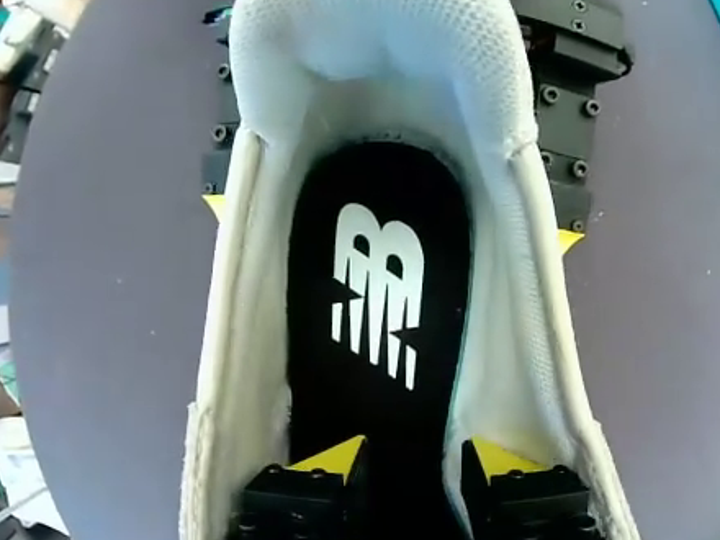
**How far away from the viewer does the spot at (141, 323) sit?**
171 millimetres

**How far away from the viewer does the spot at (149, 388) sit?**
171 millimetres

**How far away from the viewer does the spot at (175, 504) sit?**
172 millimetres

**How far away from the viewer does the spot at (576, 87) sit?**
76 millimetres

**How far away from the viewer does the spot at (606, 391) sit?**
129 millimetres

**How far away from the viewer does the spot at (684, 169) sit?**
121 millimetres

